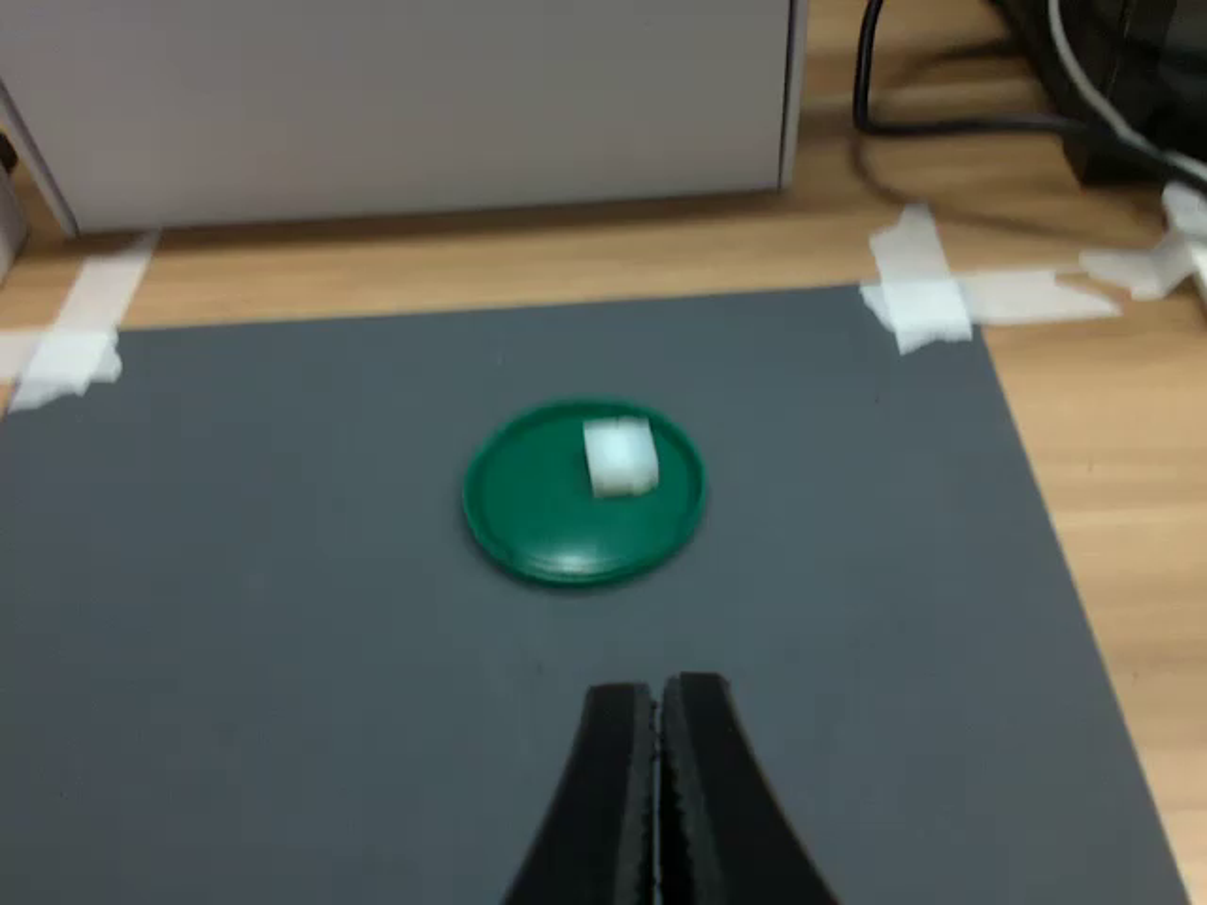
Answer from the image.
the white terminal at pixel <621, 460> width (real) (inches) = 1.0
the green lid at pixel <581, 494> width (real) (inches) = 3.4
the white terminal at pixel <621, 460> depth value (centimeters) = 42.2
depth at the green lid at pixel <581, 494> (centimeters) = 41.5
